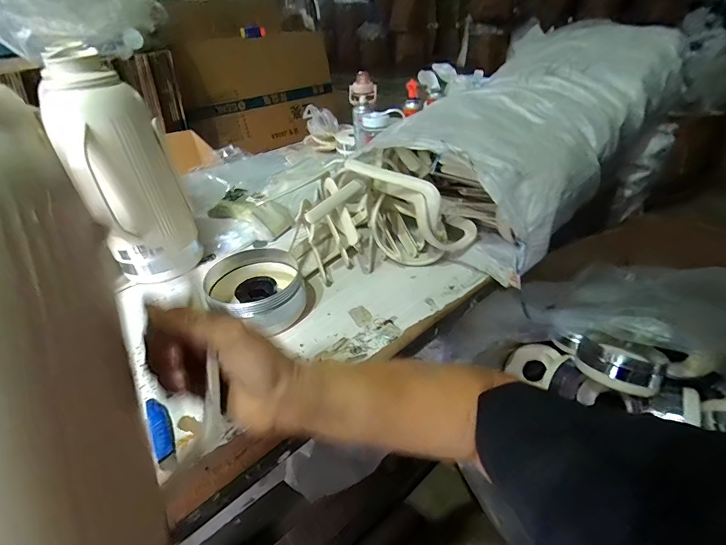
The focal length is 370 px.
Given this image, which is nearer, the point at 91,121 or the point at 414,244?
the point at 91,121

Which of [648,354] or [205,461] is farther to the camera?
[648,354]

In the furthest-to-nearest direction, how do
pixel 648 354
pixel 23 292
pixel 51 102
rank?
pixel 648 354
pixel 51 102
pixel 23 292

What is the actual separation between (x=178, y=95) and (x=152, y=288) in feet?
5.31

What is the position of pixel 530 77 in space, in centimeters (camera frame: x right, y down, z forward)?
(37.1, -43.3, 81.2)

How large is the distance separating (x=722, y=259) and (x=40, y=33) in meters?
2.36

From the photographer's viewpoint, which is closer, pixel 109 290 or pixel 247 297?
pixel 109 290

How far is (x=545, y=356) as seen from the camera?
3.129ft

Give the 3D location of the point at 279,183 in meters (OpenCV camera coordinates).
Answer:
(-0.211, -0.225, 0.921)

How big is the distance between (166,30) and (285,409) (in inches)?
89.78

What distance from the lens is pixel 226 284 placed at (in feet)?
2.04

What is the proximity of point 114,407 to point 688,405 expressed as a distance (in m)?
0.96

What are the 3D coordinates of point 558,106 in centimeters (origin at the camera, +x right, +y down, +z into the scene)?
(39.7, -33.5, 74.0)

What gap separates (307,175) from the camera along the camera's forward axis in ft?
3.14

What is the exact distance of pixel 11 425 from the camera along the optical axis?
163 mm

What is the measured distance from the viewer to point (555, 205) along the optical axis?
2.063 feet

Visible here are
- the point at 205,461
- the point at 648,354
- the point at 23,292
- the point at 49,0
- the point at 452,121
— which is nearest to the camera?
the point at 23,292

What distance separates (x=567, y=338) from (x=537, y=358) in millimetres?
103

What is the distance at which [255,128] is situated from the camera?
2315mm

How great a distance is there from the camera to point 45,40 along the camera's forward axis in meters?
1.51

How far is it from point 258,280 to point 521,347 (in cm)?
72.4

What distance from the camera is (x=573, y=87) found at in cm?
80.6

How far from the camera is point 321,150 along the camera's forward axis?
1.24 m
